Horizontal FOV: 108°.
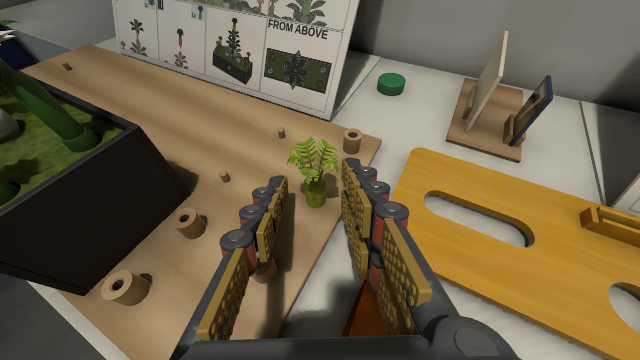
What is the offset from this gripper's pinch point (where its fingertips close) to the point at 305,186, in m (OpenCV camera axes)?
(-0.008, -0.007, 0.022)

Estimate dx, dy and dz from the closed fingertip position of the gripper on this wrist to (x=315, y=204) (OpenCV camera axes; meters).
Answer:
(0.000, 0.009, 0.035)

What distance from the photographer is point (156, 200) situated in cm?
18.9

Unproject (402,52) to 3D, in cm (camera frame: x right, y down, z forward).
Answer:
(13.4, -20.7, 38.4)

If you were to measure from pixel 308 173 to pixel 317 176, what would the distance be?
31 mm

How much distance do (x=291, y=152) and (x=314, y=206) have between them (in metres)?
0.06

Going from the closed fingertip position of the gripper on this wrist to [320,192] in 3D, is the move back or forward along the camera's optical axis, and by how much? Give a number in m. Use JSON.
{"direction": "forward", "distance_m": 0.023}

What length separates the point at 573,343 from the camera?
0.15 m

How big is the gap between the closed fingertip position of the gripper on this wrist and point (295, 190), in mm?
55

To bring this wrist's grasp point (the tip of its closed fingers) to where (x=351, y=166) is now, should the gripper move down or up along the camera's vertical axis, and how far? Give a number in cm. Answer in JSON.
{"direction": "up", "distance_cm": 2.1}

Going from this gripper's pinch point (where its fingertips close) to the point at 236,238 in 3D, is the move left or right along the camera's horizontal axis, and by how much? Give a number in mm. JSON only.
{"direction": "left", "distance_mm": 33}

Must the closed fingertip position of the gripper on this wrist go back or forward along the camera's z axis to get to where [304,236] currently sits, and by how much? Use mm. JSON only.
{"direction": "forward", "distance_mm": 24}

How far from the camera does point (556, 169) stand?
0.24 m

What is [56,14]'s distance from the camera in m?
1.23

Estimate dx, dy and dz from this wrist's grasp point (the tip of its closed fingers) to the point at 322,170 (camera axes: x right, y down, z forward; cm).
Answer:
(0.6, -1.9, 0.7)

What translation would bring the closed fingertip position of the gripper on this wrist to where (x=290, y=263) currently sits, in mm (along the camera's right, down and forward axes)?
(-18, 51, 10)

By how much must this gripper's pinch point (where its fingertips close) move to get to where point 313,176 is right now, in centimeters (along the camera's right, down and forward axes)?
(-0.1, -1.4, 0.8)

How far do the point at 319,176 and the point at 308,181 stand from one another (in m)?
0.02

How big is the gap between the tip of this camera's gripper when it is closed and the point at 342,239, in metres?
0.06

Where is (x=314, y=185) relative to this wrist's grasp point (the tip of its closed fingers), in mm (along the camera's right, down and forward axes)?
(0, -8, 18)
